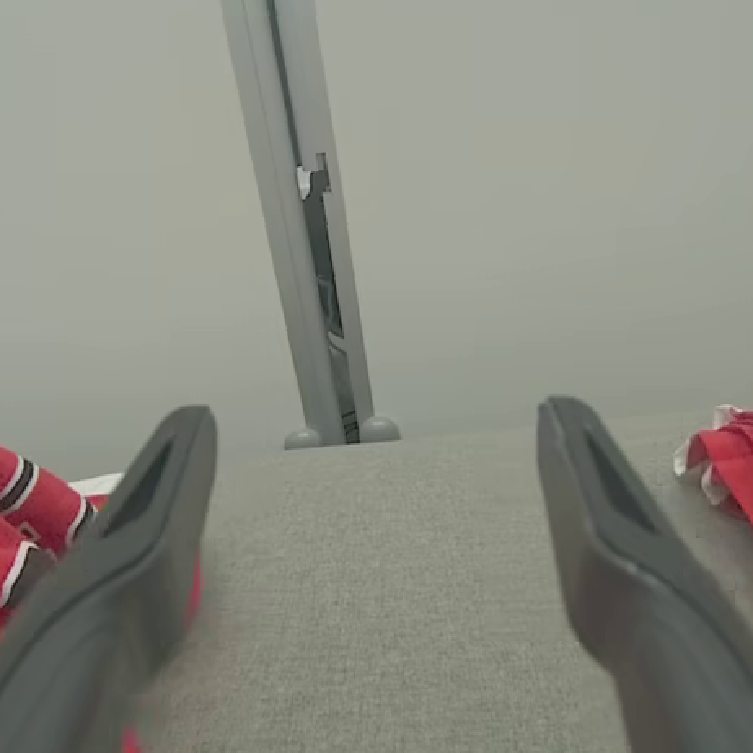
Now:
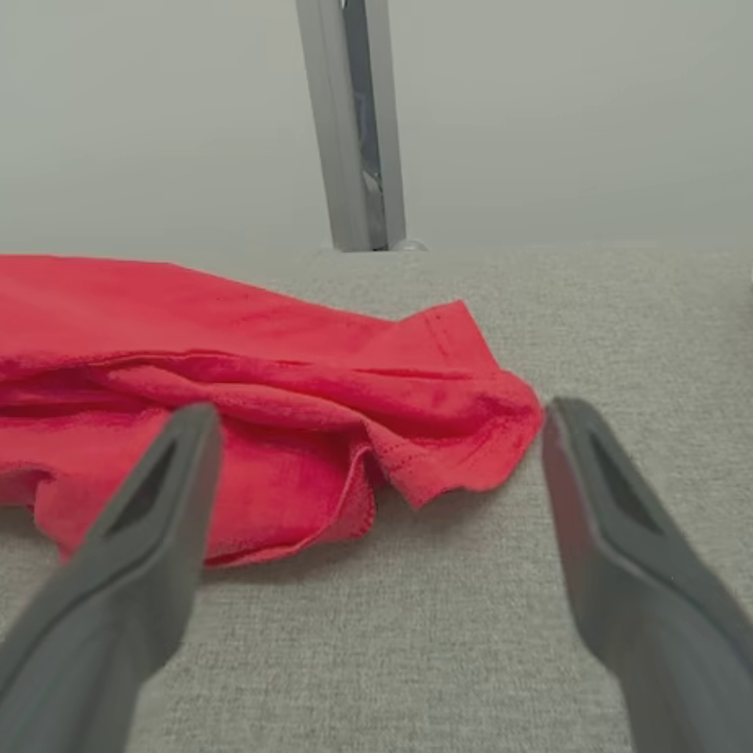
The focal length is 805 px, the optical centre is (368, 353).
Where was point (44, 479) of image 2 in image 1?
hidden
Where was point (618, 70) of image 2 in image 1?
[554, 257]
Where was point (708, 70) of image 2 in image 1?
[634, 253]
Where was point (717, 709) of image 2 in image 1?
on the gripper
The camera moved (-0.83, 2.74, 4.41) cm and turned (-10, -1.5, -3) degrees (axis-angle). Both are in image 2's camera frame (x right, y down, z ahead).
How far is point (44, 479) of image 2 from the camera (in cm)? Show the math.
In image 1: hidden, so can't triangulate
Depth ≈ 21.4 cm
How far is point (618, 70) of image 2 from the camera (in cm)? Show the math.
In image 1: (554, 257)
Lens distortion: small
With the camera's turn undone = (554, 257) rotated by (10, 1.5, 3) degrees = (592, 120)
Disparity in y = 120 − 70 = 50 px
Pixels from centre = 120 − 353 = -233 px
Depth = (focal length × move down − pixels from centre × move ahead) ÷ disparity = (805 × 2.74 − (-233) × 4.41) ÷ 50 = (2205.7 − (-1027.53)) ÷ 50 = 3233.23 ÷ 50 = 64.7 cm
